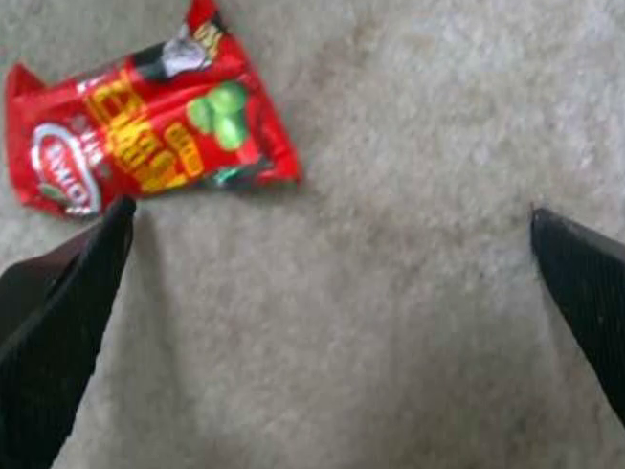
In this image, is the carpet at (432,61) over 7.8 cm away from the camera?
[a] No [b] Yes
b
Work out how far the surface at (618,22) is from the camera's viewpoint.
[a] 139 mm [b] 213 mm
a
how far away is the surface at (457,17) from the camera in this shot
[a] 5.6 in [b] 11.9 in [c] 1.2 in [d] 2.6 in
a
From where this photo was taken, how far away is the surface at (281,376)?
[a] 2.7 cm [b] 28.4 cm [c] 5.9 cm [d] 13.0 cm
d
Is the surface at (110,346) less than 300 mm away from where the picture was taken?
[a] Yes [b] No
a
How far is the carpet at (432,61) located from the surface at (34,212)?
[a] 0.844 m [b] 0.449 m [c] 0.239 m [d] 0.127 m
d
